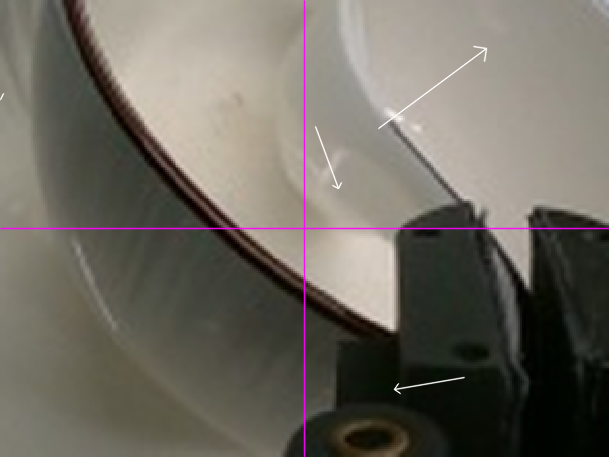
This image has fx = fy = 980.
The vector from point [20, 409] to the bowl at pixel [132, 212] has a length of 6.3 cm.
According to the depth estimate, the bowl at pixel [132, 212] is 11.1 cm from the camera.
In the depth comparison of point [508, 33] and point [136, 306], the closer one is point [136, 306].
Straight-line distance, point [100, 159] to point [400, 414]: 5.3 cm.
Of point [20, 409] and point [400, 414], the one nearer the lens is point [400, 414].
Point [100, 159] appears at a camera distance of 11.3 cm.
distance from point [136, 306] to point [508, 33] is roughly 10.3 cm
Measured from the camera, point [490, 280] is 9.1 cm away.
